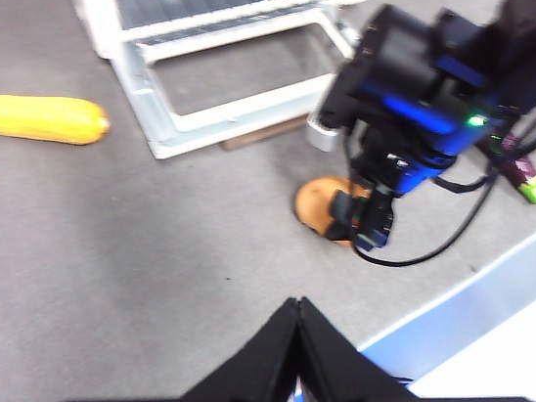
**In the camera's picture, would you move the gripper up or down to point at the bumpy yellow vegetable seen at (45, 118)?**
up

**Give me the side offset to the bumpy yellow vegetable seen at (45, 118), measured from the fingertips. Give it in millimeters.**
247mm to the left

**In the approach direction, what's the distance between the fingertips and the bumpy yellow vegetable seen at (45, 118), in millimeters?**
341mm

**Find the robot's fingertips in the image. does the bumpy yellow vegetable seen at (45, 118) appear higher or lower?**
higher

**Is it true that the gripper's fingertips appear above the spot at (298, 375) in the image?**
yes

